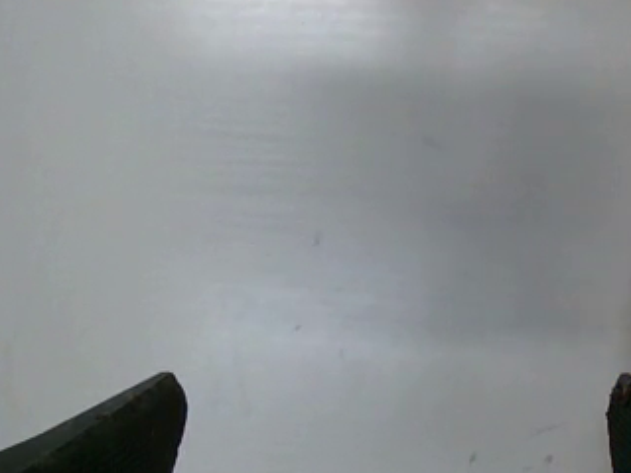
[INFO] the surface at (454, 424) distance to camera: 30.8 cm
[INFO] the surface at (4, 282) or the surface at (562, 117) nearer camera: the surface at (562, 117)
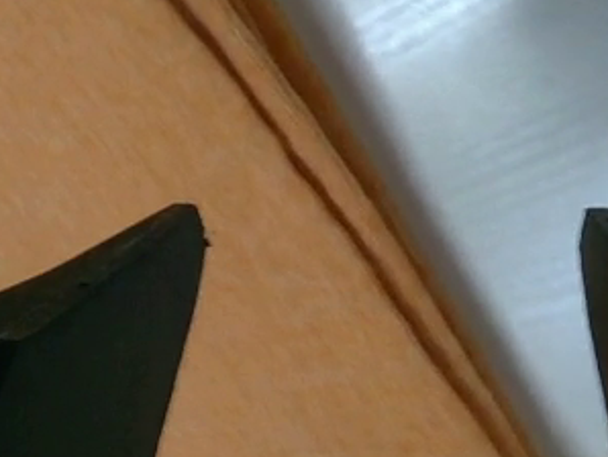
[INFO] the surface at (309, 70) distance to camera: 22.7 cm
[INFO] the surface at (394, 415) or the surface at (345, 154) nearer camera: the surface at (345, 154)
